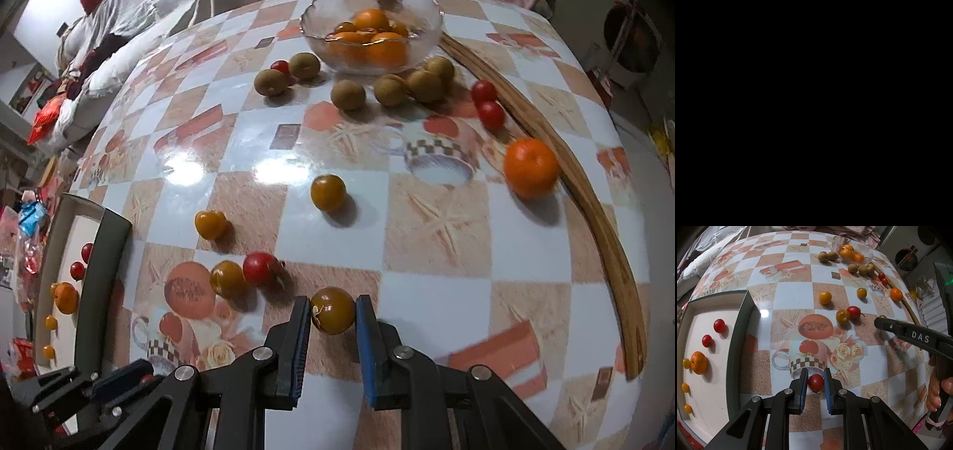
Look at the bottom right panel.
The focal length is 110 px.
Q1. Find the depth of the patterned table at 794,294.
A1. ~165 millimeters

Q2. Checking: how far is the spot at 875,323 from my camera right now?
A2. ~153 millimeters

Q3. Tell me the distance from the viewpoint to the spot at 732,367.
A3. ~99 millimeters

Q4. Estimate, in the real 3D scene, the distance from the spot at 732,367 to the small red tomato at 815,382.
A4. ~104 millimeters

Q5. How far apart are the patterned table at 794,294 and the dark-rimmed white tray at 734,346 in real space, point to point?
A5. ~124 millimeters

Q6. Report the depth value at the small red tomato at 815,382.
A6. ~111 millimeters

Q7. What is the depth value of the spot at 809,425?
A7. ~120 millimeters

